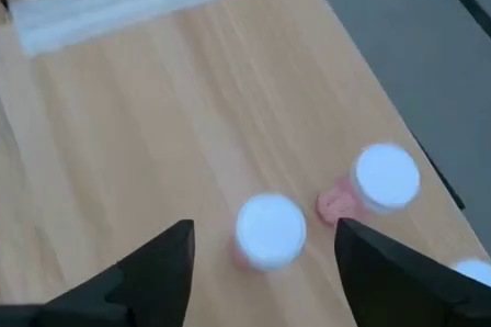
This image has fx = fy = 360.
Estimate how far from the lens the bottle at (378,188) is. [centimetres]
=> Roughly 14.0 cm
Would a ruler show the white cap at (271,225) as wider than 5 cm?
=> Nope
